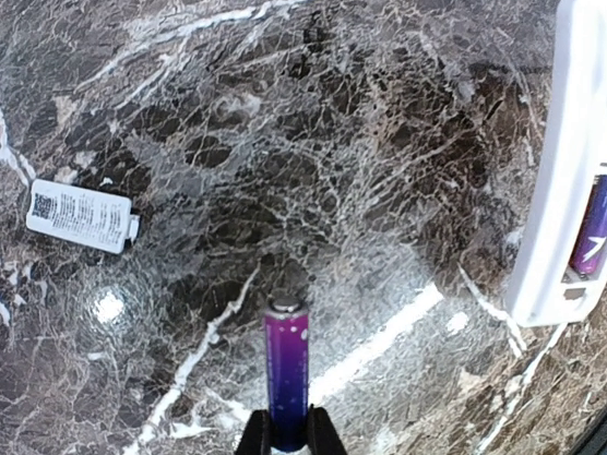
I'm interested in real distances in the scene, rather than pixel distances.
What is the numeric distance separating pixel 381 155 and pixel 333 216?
0.118 feet

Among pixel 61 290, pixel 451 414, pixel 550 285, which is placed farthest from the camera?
pixel 451 414

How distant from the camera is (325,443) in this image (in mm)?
73

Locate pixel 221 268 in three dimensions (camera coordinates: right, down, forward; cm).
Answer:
(-3.5, 1.8, 15.8)

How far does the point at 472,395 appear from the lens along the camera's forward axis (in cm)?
17.5

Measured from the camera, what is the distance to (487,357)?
0.176m

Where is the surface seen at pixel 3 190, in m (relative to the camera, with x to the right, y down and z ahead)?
(-0.147, -0.018, 0.142)

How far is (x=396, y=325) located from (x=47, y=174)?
0.589 feet

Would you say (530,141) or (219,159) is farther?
(530,141)

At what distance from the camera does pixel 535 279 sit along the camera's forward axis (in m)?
0.126

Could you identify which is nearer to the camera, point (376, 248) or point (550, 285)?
point (550, 285)

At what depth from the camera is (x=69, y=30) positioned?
146 millimetres

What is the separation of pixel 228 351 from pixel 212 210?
63 mm

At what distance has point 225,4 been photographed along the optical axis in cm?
15.7

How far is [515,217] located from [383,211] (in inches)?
3.04

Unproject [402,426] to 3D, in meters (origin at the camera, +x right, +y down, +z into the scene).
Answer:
(0.052, 0.101, 0.170)

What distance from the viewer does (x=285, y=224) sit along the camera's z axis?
16.1 centimetres

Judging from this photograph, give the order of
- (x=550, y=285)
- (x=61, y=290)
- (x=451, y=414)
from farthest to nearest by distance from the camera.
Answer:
(x=451, y=414), (x=61, y=290), (x=550, y=285)

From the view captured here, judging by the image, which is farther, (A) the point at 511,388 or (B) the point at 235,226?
(A) the point at 511,388

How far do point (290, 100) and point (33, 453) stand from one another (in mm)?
233

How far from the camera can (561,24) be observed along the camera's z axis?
8.9cm

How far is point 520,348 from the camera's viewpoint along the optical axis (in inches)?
7.05

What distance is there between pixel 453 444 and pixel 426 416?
0.031m
